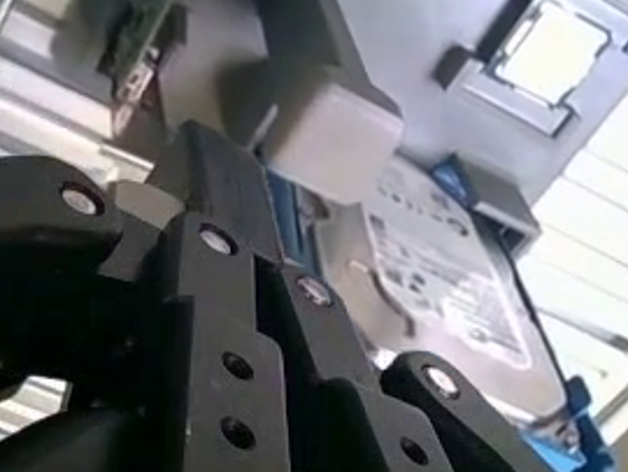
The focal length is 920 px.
3D distance between the spot at pixel (91, 247) and the spot at pixel (180, 217) (m)	0.02
the spot at pixel (152, 208) depth (from camera) (m)	0.13
farther target (the spot at pixel (577, 245), the spot at pixel (180, 217))	spot at pixel (577, 245)
